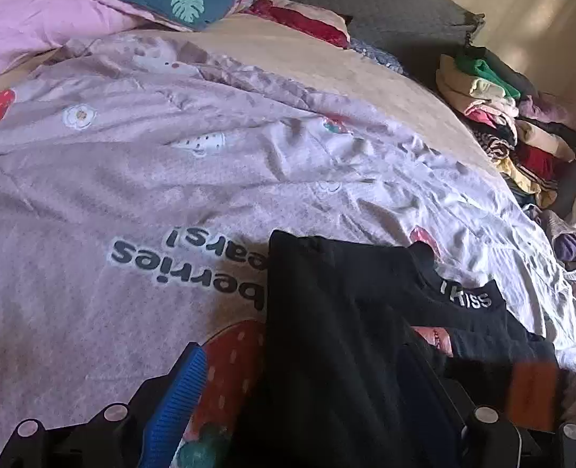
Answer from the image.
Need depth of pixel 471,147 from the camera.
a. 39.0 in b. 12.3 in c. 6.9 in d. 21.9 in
a.
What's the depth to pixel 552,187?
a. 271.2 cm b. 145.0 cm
b.
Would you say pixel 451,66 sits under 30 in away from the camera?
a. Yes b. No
b.
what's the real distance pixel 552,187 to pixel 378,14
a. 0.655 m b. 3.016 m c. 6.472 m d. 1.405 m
d.
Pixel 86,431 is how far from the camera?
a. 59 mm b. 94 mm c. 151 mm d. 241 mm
a.
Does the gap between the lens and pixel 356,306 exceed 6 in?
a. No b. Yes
b.
